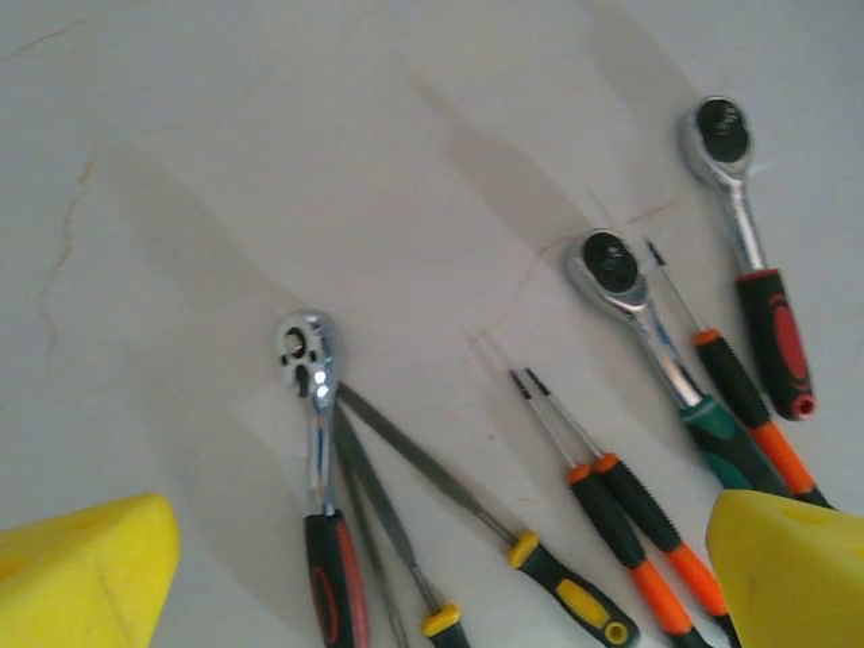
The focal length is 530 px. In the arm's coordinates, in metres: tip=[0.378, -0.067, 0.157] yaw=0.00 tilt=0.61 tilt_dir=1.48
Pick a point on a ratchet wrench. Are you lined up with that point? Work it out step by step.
Ratchet wrench: pixel (716, 135)
Going straight down, the gripper lands at: (421, 454)
Offset right in the image ≈ 0.134 m
Offset up in the image ≈ 0.139 m
Image right, in the arm's axes = (cos(yaw), sin(yaw)) = (cos(0.00), sin(0.00)) = (1.000, 0.000)
Image up, in the arm's axes = (-sin(yaw), cos(yaw)) = (0.000, 1.000)
Move = offset right · image right + offset up · image up = 0.134 · (1.000, 0.000) + 0.139 · (0.000, 1.000) = (0.134, 0.139) m
Target = tip + move = (0.378, -0.067) + (0.134, 0.139) = (0.512, 0.072) m
Distance to move = √(0.134² + 0.139²) = 0.193 m
Lined up (within 0.02 m)? 0.193 ≥ 0.02, so no
